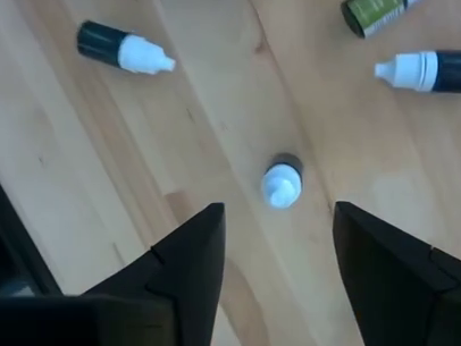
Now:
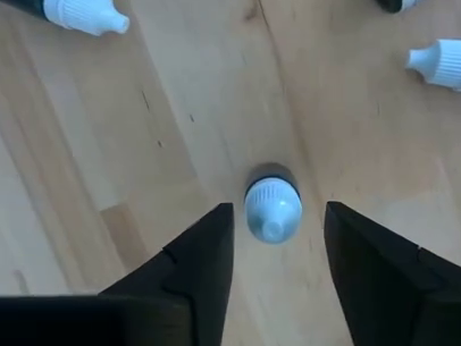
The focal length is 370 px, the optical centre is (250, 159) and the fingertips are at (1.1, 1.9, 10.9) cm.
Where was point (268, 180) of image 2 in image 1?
[277, 167]
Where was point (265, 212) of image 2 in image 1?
[273, 188]
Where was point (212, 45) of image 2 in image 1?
[235, 73]
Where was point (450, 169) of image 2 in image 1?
[420, 150]
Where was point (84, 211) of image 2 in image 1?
[154, 197]
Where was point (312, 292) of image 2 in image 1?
[320, 246]
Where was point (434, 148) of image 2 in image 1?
[405, 134]
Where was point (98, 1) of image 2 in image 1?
[153, 51]
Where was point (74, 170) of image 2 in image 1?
[145, 169]
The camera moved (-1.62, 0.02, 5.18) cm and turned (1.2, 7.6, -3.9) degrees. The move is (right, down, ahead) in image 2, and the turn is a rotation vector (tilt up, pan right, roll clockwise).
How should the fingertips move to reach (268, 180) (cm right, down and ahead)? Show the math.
In image 1: (277, 167)
Lens distortion: small
Without the rotation = (277, 167) rotated by (-1.2, -7.6, 3.9) degrees = (227, 175)
Disparity in x = 227 − 268 = -41 px
Pixels from centre = 227 − 250 = -23 px
Depth = (focal length × move right − pixels from centre × move ahead) / disparity = (370 × (-1.62) − (-23) × 5.18) / (-41) = (-599.4 − (-119.14)) / (-41) = -480.26 / (-41) = 11.7 cm
Right of the camera = (x − centre x) × depth / focal length = (268 − 250) × 11.7 / 370 = 0.6 cm
Down from the camera = (y − centre y) × depth / focal length = (180 − 159) × 11.7 / 370 = 0.7 cm
From the fingertips = (right, down, depth) − fingertips = (0.6, 0.7, 11.7) − (1.1, 1.9, 10.9) = (-0.5, -1.2, 0.8) cm
If I closed now, would that point be between the fingertips? maybe
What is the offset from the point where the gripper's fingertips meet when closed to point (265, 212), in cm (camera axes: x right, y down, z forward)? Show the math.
In image 1: (273, 188)
Lens distortion: small
Without the rotation = (273, 188) rotated by (-1.2, -7.6, 3.9) degrees = (222, 196)
Disparity in x = 222 − 265 = -43 px
Pixels from centre = 222 − 250 = -28 px
Depth = (focal length × move right − pixels from centre × move ahead) / disparity = (370 × (-1.62) − (-28) × 5.18) / (-43) = (-599.4 − (-145.04)) / (-43) = -454.36 / (-43) = 10.6 cm
Right of the camera = (x − centre x) × depth / focal length = (265 − 250) × 10.6 / 370 = 0.4 cm
Down from the camera = (y − centre y) × depth / focal length = (212 − 159) × 10.6 / 370 = 1.5 cm
From the fingertips = (right, down, depth) − fingertips = (0.4, 1.5, 10.6) − (1.1, 1.9, 10.9) = (-0.7, -0.4, -0.3) cm
If I closed now, would that point be between the fingertips? yes
